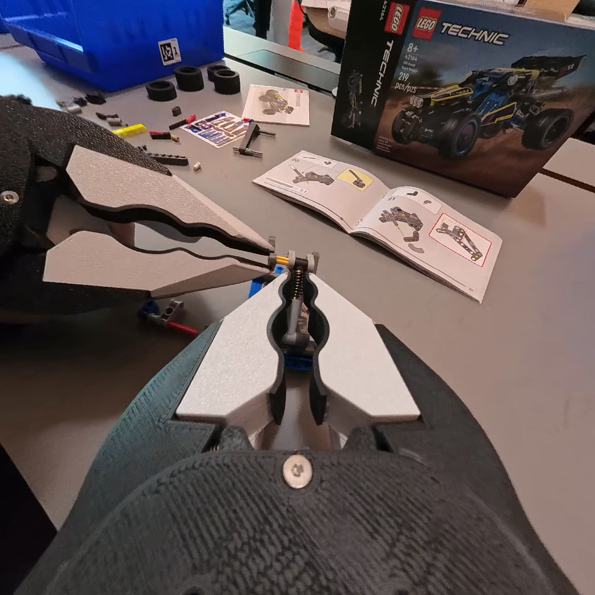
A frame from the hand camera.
Checking: how far is the grey table at <471, 353> from the open instruction booklet at <386, 212>?
(a) 50 in (b) 6 in (c) 25 in (d) 12 in
(b)
Need depth of the boxed kit at <467, 90> from the camera.
(a) 10 in (b) 5 in
(a)
Let me know the depth of the small grey brick assembly at <291, 261>.
(a) 11 in (b) 21 in (c) 6 in
(c)
Is the open instruction booklet at <386, 212> further away from the camera than the grey table at <471, 353>?
(a) Yes (b) No
(a)
what is distance of the spot at pixel <527, 191> to the camera
(a) 25 in (b) 7 in (c) 4 in (d) 13 in
(d)
